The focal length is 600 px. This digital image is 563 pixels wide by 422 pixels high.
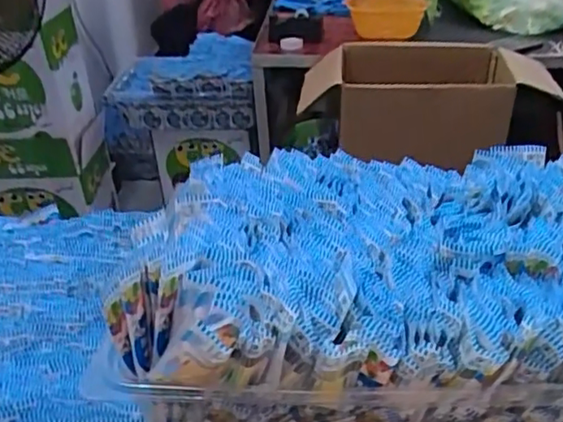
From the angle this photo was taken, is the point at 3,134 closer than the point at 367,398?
No

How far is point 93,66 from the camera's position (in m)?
2.63

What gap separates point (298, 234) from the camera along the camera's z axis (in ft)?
1.83

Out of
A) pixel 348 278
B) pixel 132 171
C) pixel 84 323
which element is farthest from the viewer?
pixel 132 171

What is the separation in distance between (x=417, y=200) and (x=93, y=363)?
15.38 inches

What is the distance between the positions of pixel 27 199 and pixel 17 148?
0.14 m

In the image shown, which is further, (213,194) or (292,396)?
(213,194)

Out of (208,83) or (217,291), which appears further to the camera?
(208,83)

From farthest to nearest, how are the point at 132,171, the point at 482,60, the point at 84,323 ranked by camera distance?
the point at 132,171
the point at 482,60
the point at 84,323

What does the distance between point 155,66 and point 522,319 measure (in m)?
1.63

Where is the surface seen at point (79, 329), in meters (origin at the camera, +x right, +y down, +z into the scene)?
(-0.232, 0.138, 0.705)

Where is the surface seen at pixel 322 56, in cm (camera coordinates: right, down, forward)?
(10.9, -39.8, 158.5)

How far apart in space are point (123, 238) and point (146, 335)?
37.6cm

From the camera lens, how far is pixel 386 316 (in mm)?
461

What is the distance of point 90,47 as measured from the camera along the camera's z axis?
258.3 centimetres

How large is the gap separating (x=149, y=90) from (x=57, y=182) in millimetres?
366

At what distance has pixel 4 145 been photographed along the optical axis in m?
1.54

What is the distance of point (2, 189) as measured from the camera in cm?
160.3

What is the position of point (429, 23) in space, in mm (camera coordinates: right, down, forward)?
(448, -564, 1819)

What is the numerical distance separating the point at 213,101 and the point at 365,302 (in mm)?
1341

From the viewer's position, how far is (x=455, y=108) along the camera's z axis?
1.41 metres

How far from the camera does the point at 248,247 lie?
1.709ft

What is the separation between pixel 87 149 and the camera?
5.244ft
